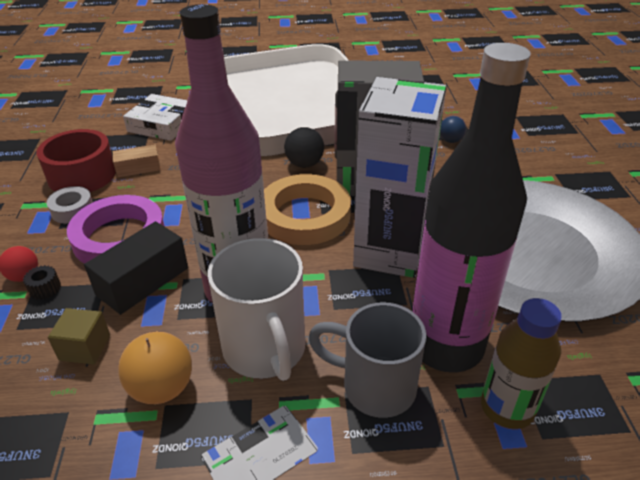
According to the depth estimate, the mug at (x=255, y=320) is 497mm from the camera.
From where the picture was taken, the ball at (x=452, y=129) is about 843mm away.
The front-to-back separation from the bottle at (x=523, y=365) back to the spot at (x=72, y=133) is 358mm.
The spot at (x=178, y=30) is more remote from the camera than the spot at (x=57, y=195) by 478mm.
